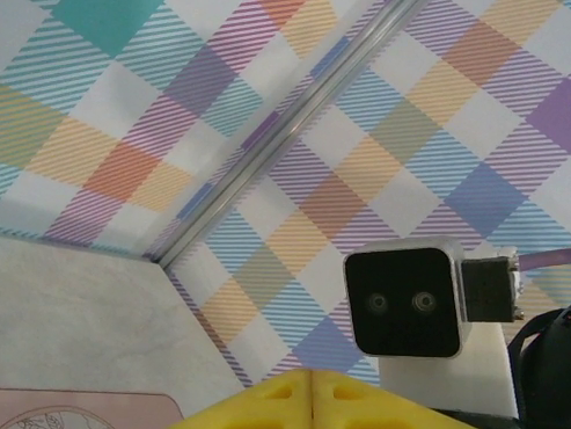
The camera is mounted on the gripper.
how far away is the spot at pixel (224, 378) from the camera in this shot
Roughly is fine. Don't use digits.
Answer:
sixty-nine centimetres
Can you tell me which is farther away, the spot at pixel (85, 30) or the spot at pixel (231, 233)?
Answer:
the spot at pixel (231, 233)
Quick one: depth of the spot at pixel (531, 179)? Roughly is fine. Don't use digits.
Answer:
sixty-seven centimetres
